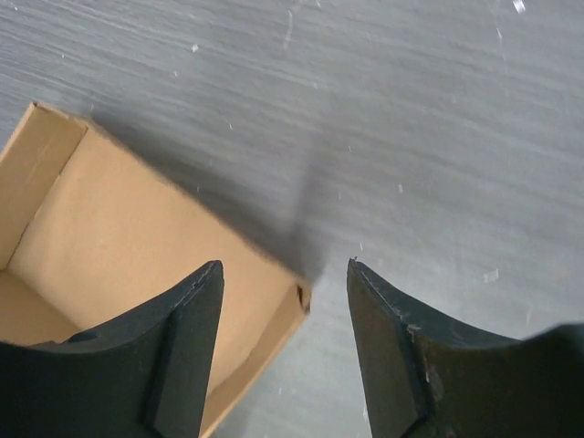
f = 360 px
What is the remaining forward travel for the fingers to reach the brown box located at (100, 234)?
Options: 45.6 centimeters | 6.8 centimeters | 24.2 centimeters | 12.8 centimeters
12.8 centimeters
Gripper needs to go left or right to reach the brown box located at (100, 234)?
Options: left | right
left
